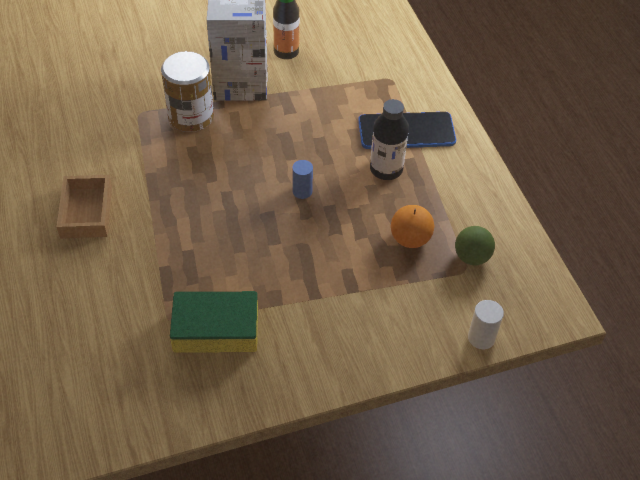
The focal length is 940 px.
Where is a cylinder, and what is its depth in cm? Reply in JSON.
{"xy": [302, 179], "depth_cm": 138.6}
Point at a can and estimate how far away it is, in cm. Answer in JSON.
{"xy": [188, 91], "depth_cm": 142.8}
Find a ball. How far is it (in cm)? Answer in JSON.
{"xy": [474, 245], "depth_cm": 131.0}
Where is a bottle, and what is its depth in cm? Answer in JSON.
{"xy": [389, 141], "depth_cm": 138.1}
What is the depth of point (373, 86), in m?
1.577
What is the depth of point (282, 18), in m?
1.545
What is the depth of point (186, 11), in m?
1.687
